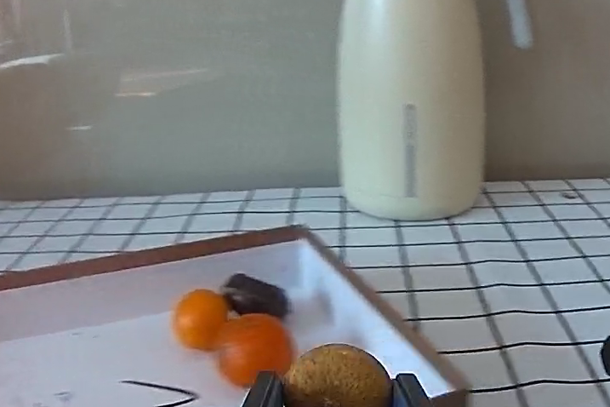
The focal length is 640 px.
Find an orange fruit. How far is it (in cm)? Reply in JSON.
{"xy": [254, 341], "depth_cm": 32.9}
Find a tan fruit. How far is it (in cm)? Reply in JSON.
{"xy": [339, 391], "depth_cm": 14.1}
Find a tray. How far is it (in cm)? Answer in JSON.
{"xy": [14, 352], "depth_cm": 37.0}
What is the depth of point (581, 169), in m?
0.69
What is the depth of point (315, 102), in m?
0.67
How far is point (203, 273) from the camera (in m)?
0.42
